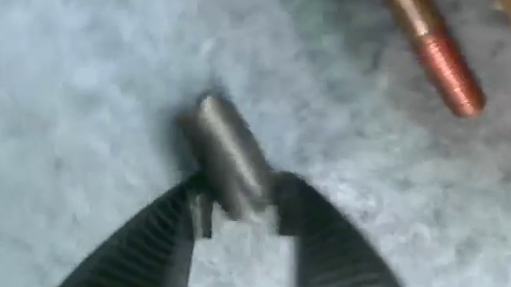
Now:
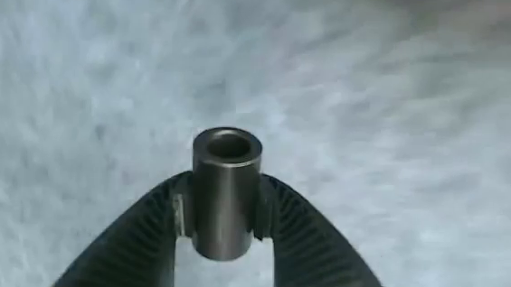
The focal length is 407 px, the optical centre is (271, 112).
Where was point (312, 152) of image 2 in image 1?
hidden
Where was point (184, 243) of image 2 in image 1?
out of view
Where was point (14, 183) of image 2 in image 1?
out of view
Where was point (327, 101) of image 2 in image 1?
[337, 191]
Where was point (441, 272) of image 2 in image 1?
out of view
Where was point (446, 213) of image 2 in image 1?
out of view
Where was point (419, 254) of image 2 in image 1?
out of view
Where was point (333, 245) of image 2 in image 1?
on the gripper
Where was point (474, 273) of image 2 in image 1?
out of view
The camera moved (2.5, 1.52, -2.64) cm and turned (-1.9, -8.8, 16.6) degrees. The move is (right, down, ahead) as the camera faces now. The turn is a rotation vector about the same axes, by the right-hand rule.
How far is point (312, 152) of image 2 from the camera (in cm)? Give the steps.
Same point in image 1: hidden, so can't triangulate
Depth ≈ 15.9 cm
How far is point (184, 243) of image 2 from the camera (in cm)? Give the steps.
Same point in image 1: out of view, so can't triangulate
Depth ≈ 17.1 cm
